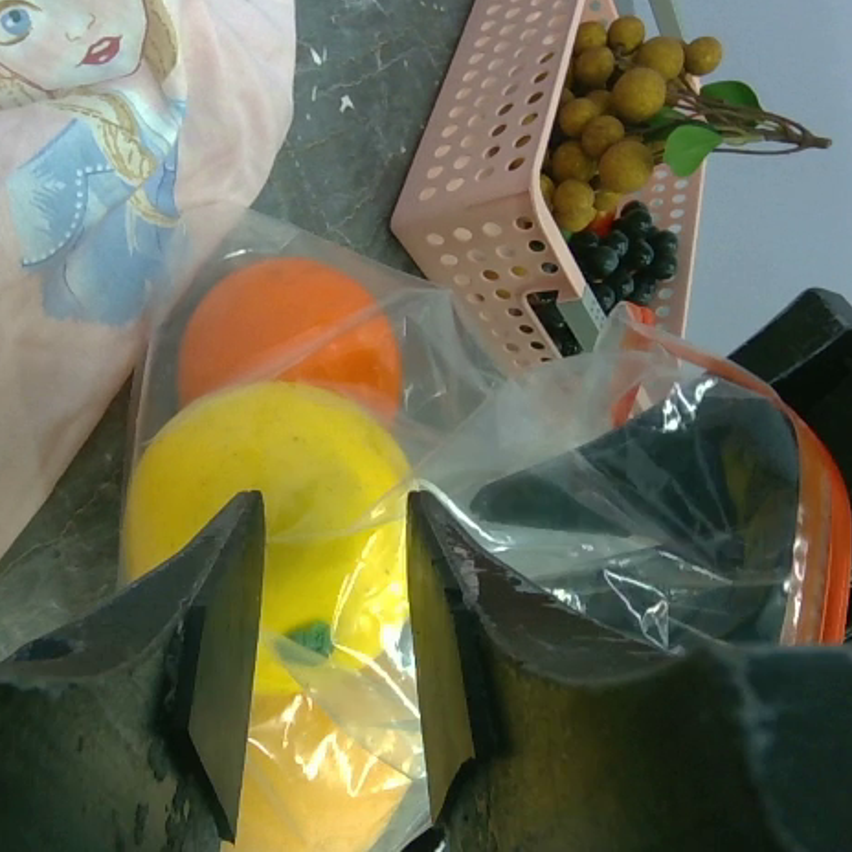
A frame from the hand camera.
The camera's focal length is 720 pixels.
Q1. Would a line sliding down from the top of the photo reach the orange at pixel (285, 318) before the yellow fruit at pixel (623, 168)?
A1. no

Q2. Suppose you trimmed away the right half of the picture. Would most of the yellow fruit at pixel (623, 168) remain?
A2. no

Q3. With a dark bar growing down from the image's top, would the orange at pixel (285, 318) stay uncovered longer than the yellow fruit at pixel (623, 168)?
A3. yes

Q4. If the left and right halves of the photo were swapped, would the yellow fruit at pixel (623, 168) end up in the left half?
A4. yes

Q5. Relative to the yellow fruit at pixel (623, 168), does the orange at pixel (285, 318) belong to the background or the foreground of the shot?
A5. the foreground

